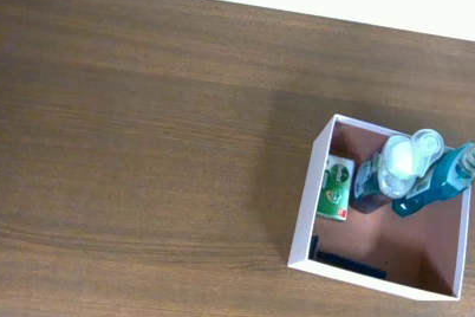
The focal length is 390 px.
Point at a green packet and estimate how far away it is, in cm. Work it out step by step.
Location: (338, 169)
Opposite edges: (330, 217), (342, 157)
Apparent size = sqrt((342 - 330)^2 + (217 - 157)^2) = 61 px
Real size ≈ 8.9 cm
Depth = focal length * real size / apparent size = 390 * 8.9 / 61 = 56.9 cm
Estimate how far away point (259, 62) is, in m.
0.594
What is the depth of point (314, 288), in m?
0.523
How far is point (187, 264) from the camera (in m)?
0.509
